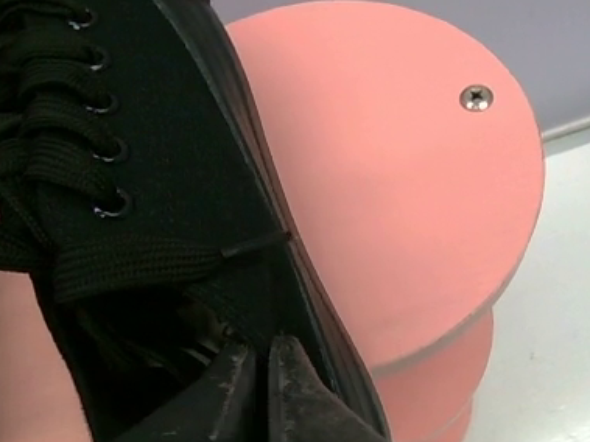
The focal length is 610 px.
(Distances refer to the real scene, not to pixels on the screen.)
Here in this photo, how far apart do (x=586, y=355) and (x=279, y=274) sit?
473 mm

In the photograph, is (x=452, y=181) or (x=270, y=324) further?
(x=452, y=181)

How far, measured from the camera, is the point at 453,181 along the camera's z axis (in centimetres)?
22.6

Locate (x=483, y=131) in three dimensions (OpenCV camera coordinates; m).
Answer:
(0.071, -0.033, 0.235)

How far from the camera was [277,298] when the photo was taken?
149 mm

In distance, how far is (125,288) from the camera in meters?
0.149

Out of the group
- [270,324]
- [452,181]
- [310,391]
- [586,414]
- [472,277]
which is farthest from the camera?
[586,414]

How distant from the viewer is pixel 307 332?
14.5 centimetres

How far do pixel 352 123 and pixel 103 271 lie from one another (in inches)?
5.18

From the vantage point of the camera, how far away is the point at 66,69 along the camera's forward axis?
0.594 ft

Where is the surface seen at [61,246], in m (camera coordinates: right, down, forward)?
(-0.061, 0.007, 0.157)

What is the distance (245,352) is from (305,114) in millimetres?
150

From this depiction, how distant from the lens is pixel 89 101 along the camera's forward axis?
177 millimetres

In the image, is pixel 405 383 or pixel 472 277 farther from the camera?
pixel 405 383

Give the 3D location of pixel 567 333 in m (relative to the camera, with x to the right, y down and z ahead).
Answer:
(0.246, 0.102, 0.543)

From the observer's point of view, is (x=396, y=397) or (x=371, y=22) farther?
(x=396, y=397)

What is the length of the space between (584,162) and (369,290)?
51.0 centimetres

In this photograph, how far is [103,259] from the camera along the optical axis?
0.495 feet

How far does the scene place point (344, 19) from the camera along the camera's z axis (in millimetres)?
280

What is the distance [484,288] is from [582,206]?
0.463 m

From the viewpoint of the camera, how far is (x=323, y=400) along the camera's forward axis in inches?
3.78

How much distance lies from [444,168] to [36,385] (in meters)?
0.168

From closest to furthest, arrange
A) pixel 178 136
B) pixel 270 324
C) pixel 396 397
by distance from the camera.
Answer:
1. pixel 270 324
2. pixel 178 136
3. pixel 396 397
